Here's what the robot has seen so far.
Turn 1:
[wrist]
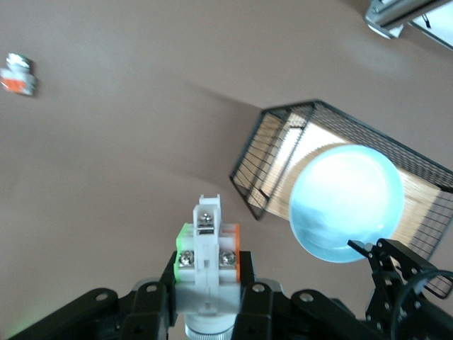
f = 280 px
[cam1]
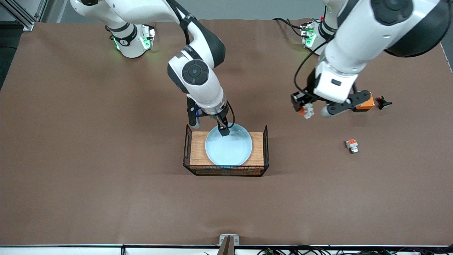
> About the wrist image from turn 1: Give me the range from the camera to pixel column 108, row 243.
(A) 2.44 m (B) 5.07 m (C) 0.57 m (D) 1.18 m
(C)
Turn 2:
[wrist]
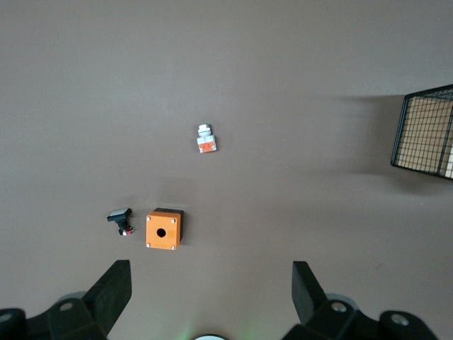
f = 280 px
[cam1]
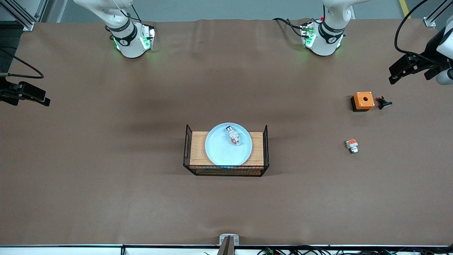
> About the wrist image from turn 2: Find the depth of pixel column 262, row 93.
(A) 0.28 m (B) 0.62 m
(B)
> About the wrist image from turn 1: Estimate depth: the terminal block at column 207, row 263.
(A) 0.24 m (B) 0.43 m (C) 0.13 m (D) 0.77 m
(C)
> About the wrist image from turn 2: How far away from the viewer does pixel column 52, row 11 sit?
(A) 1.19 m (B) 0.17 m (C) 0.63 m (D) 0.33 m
(C)
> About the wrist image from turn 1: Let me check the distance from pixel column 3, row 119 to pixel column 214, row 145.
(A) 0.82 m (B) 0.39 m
(B)
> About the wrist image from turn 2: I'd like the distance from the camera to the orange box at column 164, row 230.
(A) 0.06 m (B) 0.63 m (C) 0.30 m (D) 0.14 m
(B)
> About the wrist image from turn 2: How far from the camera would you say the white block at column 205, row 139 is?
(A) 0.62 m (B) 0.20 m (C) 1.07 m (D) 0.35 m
(A)
